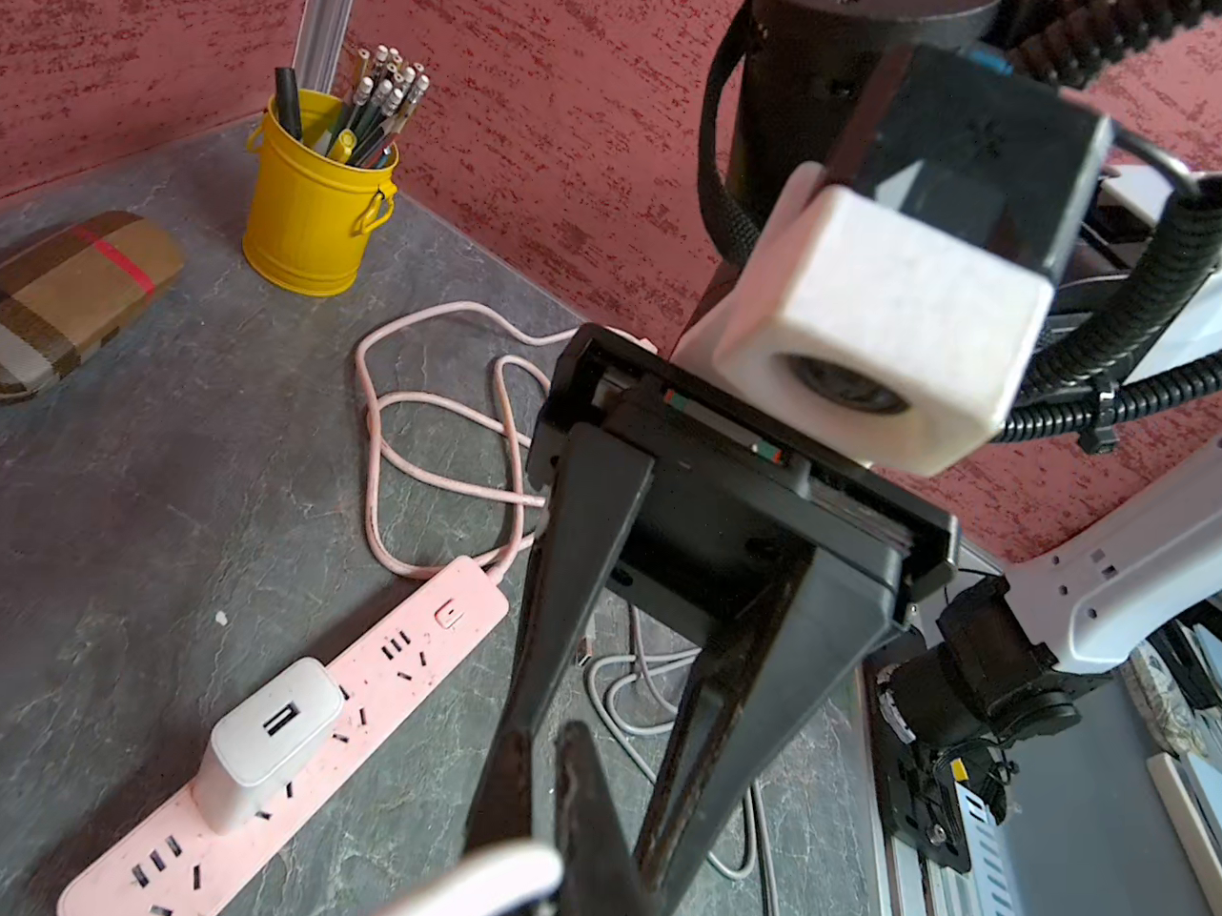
If the camera rolled a full turn around its lens axis, which side of the image would the white charger be on, right or left?
Answer: Left.
If both sat the same distance from one lamp, which of the plaid case at (50,300) or the white charger would cast the larger shadow?
Answer: The plaid case.
Would the plaid case at (50,300) take up less room on the table than the white charger?
Answer: No.
